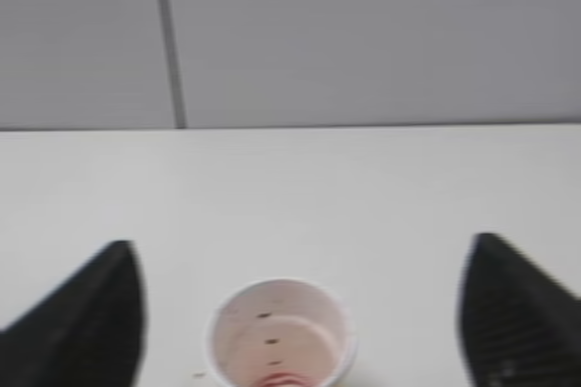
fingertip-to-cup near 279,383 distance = 25.5 cm
